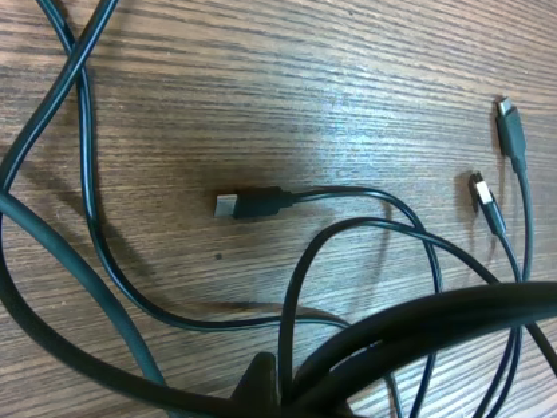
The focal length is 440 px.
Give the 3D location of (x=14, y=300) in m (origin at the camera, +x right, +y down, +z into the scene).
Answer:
(-0.067, 0.023, 0.110)

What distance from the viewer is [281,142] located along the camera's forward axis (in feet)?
0.494

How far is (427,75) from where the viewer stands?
0.599ft

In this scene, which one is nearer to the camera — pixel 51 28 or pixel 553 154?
pixel 51 28

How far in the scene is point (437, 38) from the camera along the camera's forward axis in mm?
180

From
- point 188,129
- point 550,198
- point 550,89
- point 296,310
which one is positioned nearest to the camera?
point 188,129

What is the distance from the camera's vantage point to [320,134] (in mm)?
159

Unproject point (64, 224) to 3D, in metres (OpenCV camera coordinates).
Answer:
(-0.058, 0.004, 0.120)

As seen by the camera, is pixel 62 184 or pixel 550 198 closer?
pixel 62 184

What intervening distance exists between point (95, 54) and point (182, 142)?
32 millimetres

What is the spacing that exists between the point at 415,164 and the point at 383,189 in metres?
0.021

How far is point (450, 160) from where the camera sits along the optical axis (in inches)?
8.00

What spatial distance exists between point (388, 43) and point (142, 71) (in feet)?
0.313

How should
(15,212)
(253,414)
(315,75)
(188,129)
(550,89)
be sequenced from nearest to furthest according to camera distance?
(253,414)
(15,212)
(188,129)
(315,75)
(550,89)

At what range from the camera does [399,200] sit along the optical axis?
0.187 metres

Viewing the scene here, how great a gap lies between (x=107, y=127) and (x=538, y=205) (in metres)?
0.251

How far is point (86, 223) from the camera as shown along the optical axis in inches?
4.81

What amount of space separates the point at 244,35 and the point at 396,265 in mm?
122

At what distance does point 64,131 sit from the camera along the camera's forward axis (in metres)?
0.115

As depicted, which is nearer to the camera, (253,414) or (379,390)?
(253,414)

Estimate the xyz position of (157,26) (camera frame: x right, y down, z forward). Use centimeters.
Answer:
(-3.3, -5.0, 12.1)

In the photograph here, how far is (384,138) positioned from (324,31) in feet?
0.165

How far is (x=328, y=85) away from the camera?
156 millimetres
